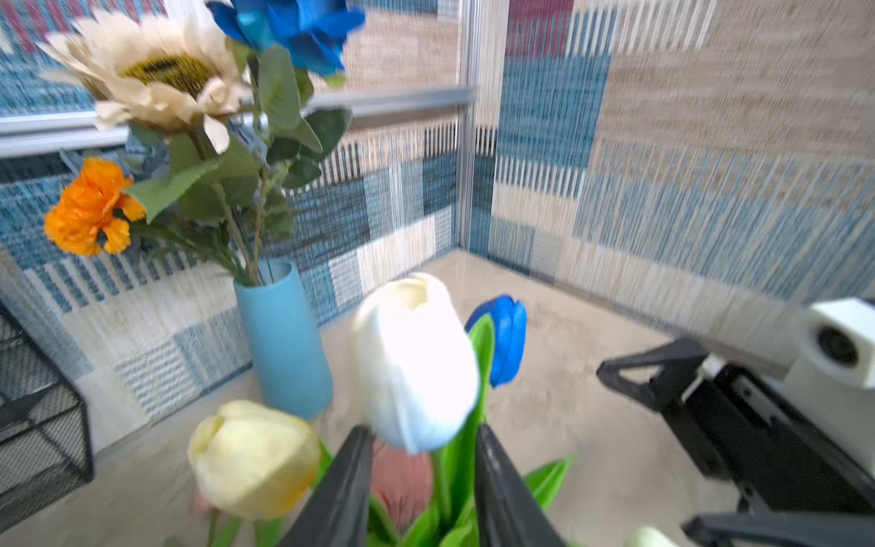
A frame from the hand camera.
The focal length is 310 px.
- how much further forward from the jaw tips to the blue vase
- 9.6 in.
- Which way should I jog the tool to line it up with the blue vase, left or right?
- Left.
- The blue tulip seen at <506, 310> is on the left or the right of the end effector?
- Right.
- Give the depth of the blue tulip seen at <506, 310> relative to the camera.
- 6.1 in.
